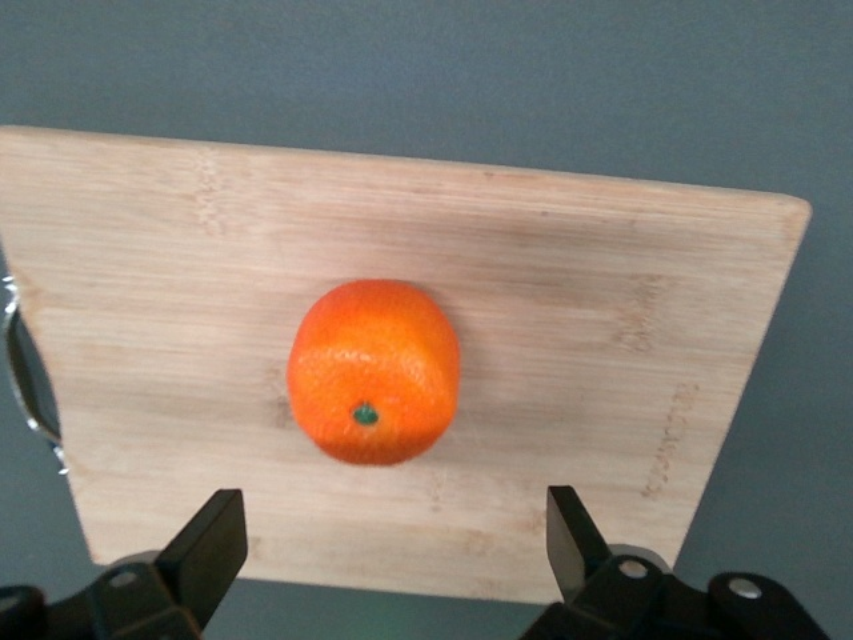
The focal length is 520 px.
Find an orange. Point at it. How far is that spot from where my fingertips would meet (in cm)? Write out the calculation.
Where the fingertips would meet: pixel (398, 521), depth ≈ 16.4 cm
Orange: pixel (373, 372), depth ≈ 17.7 cm
Forward = object depth − fingertip depth = 17.7 − 16.4 = 1.3 cm
Right of the fingertips ≈ -0.9 cm
Down from the fingertips ≈ -4.6 cm
Distance = √(forward² + right² + down²) = √(1.3² + (-0.9)² + (-4.6)²) = 4.9 cm
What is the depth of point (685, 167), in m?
0.21
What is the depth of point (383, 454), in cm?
19.0
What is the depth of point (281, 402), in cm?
24.6
